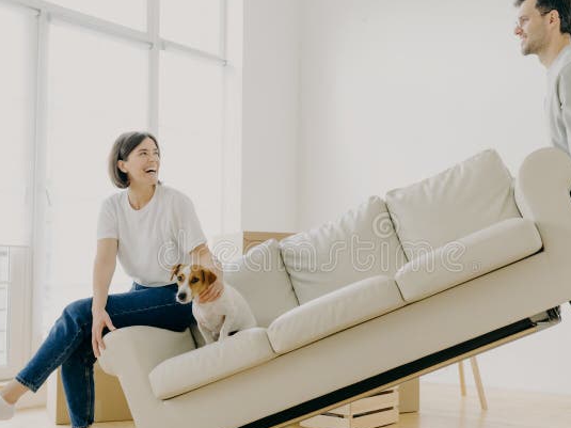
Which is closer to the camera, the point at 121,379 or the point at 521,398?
the point at 121,379

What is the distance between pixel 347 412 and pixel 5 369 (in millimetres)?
2103

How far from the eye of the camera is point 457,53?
5054mm

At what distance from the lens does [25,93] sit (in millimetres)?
4406

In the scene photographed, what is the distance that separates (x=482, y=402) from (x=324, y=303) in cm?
194

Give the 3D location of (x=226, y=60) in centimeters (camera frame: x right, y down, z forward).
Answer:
(-45, -120, 576)

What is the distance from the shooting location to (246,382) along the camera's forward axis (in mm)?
2347

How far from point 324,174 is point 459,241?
3.51m

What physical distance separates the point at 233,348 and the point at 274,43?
12.9 ft

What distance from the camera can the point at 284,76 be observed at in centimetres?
589

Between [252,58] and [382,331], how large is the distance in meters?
3.79

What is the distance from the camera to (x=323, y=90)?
5.83 metres

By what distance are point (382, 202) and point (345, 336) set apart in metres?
0.98

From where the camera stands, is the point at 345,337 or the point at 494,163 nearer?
the point at 345,337

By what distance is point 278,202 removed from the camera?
5755 millimetres

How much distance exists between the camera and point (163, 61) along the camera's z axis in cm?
537

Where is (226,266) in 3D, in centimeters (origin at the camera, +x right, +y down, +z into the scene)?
(-25, 23, 315)

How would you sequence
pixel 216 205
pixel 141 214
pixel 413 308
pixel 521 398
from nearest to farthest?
pixel 413 308
pixel 141 214
pixel 521 398
pixel 216 205

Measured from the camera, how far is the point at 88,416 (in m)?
2.70

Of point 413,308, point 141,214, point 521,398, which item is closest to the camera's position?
point 413,308

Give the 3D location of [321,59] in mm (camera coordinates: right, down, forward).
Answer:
(292, -1234, 5867)

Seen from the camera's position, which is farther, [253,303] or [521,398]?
[521,398]

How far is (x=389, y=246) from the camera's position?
308 centimetres
